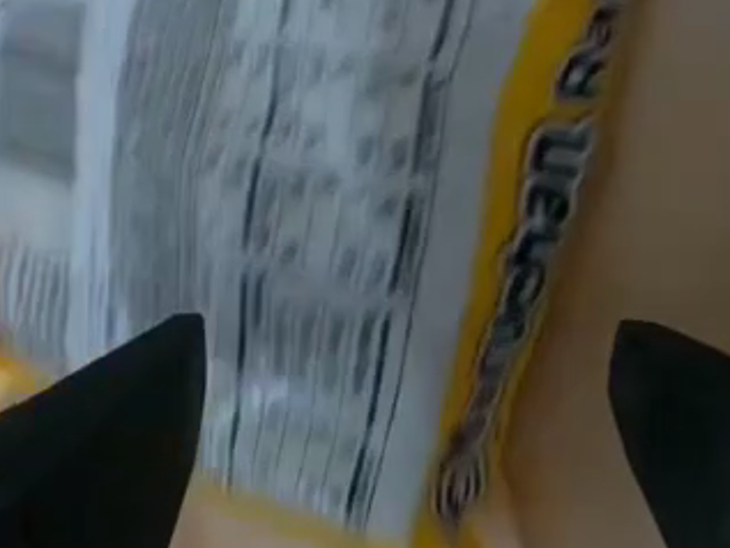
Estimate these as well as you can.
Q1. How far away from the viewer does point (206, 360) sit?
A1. Approx. 10.7 centimetres

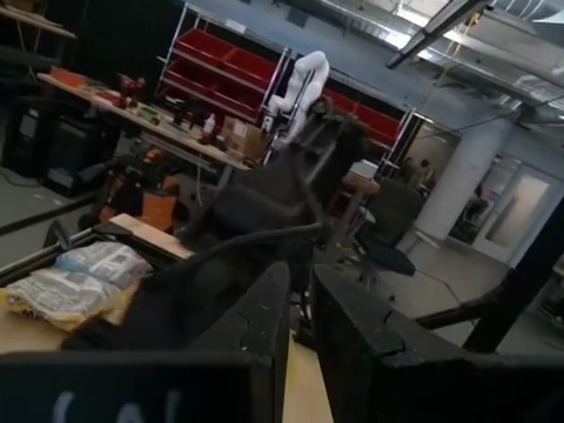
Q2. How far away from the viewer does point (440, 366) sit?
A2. Approx. 4.5 centimetres

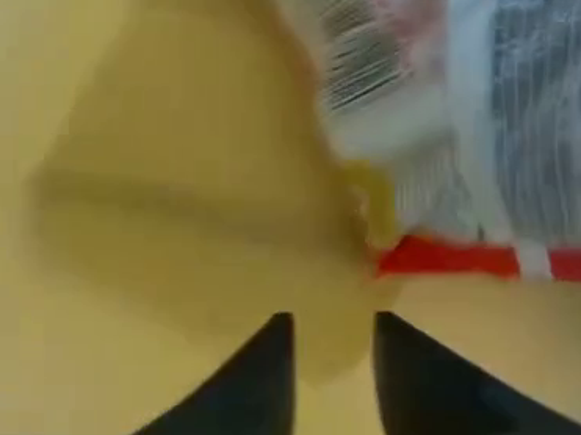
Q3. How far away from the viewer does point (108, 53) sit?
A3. Approx. 12.8 centimetres

